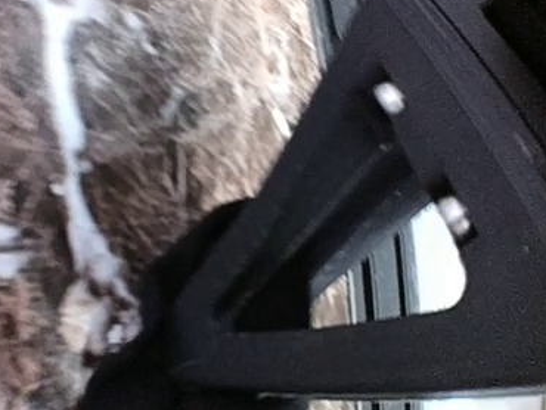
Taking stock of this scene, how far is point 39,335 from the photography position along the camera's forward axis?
0.268 ft

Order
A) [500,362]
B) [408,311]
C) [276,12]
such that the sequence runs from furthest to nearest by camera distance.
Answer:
1. [408,311]
2. [276,12]
3. [500,362]

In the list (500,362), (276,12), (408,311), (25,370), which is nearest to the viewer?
(500,362)

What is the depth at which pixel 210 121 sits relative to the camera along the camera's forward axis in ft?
0.407

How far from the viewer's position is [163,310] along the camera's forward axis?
0.101 m

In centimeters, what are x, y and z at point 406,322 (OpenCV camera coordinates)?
(1.9, 1.6, 6.7)

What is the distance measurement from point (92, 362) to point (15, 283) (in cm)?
2.2

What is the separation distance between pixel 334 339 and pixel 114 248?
0.158 ft

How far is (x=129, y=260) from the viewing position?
0.327 feet

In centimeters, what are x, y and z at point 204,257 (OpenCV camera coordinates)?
(-1.5, 1.1, 10.8)

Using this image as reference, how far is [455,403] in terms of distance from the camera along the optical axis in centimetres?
24.0

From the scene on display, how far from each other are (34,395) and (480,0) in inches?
3.91

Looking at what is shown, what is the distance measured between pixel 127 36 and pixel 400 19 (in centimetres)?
6.2

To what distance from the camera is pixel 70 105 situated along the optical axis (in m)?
0.093

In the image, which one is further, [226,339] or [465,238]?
[226,339]

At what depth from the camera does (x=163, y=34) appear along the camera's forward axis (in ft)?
0.376

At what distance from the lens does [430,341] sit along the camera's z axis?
0.208ft

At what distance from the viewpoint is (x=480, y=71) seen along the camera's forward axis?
2.61 inches

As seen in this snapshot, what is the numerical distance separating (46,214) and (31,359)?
0.027 metres

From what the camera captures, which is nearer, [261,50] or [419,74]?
[419,74]

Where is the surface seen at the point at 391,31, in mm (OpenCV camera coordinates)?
(19, -27, 76)

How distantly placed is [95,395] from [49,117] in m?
0.054

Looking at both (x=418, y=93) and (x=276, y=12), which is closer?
(x=418, y=93)
